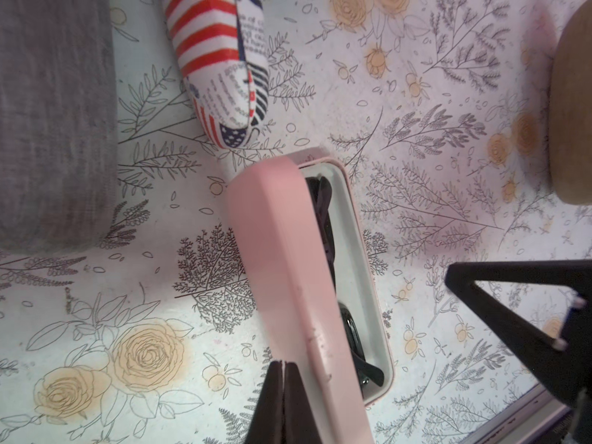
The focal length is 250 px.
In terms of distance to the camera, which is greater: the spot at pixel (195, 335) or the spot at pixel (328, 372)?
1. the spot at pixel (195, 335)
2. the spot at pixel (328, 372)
1. the spot at pixel (195, 335)
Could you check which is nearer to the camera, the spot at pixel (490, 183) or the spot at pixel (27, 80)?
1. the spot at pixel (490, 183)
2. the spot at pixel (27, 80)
2. the spot at pixel (27, 80)
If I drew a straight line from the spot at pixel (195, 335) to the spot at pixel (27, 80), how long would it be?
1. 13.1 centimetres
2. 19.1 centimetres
1. 13.1 centimetres
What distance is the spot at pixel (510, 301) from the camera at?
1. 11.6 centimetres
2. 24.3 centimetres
2. 24.3 centimetres
